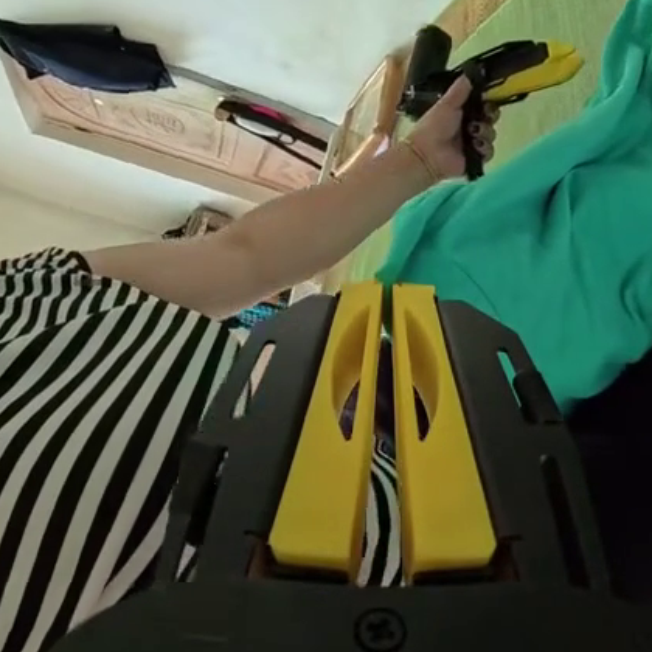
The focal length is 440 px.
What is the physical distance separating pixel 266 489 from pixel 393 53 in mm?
1799

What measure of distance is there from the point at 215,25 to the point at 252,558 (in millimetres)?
1964

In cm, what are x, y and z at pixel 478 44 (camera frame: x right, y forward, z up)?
(37.7, 93.3, 72.5)

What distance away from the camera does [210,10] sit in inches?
56.35

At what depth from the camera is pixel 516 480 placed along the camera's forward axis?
0.219 feet

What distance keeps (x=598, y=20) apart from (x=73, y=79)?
213.0cm

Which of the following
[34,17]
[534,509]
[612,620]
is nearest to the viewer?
[612,620]

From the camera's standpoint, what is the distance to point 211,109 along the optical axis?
2.106 metres

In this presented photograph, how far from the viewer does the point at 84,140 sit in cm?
268.1

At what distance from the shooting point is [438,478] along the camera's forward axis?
7.0cm

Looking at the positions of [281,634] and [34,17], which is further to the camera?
[34,17]

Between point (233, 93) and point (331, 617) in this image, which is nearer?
point (331, 617)

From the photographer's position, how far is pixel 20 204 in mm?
3576

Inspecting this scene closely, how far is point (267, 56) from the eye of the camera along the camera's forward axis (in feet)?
5.380

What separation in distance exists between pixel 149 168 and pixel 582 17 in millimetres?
2854

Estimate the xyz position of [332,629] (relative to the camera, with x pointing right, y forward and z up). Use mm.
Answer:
(0, 48, -38)

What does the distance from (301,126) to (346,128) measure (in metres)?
0.345

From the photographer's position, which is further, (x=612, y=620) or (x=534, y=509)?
(x=534, y=509)

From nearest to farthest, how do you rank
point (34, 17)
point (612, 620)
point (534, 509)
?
point (612, 620) < point (534, 509) < point (34, 17)

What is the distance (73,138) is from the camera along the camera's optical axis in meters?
2.664

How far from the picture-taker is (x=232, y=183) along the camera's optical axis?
9.773 feet

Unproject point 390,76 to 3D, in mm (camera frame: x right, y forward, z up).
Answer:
(217, 1427, 909)

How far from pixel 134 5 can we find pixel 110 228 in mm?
2759
